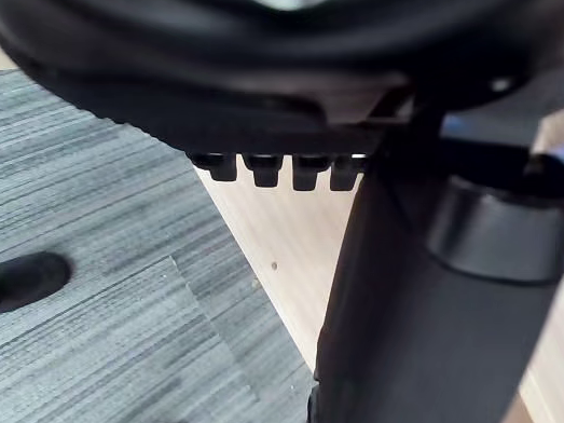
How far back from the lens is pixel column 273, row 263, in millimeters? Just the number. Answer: 567
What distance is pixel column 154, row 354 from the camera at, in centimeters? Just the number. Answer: 53.1
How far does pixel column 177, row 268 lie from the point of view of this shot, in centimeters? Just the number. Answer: 56.6
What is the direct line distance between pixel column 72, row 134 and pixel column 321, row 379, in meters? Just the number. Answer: 0.610
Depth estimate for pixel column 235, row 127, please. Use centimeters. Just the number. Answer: 6.4
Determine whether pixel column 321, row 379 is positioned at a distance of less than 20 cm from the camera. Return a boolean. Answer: True
